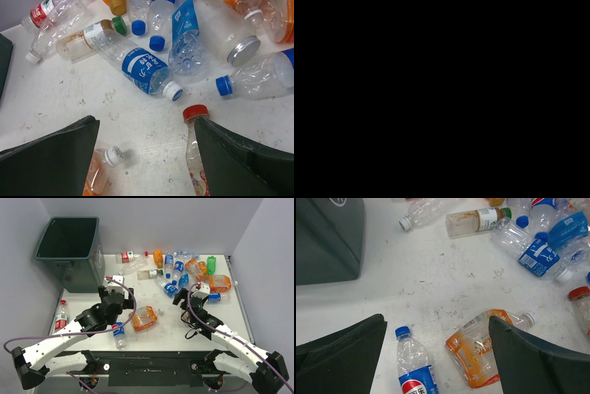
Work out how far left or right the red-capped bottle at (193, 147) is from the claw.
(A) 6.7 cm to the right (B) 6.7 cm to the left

A

